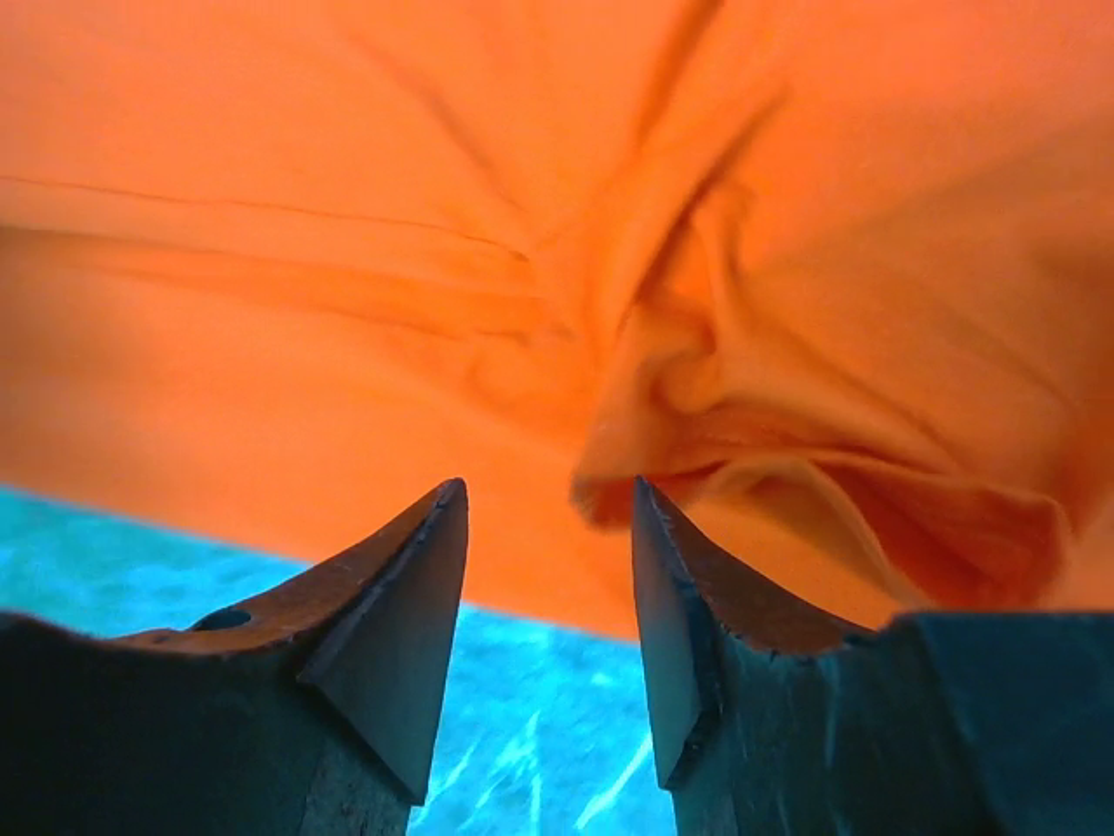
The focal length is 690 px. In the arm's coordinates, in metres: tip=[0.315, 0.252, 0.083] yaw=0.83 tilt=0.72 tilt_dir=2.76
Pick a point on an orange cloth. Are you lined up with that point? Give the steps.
Orange cloth: pixel (771, 256)
Spot straight below the gripper: (575, 473)
Error right in the picture: about 0.043 m
Error up in the picture: about 0.051 m
Picture right, in the arm's axes = (cos(yaw), sin(yaw)) = (cos(0.83), sin(0.83)) = (0.675, 0.738)
Picture up, in the arm's axes = (-sin(yaw), cos(yaw)) = (-0.738, 0.675)
Move = error right * picture right + error up * picture up = 0.043 * (0.675, 0.738) + 0.051 * (-0.738, 0.675) = (-0.009, 0.066) m
New position = tip + move = (0.315, 0.252) + (-0.009, 0.066) = (0.306, 0.318) m
Length of the move = sqrt((-0.009)^2 + 0.066^2) = 0.067 m
Lined up (within 0.02 m)? 0.067 >= 0.02, so no
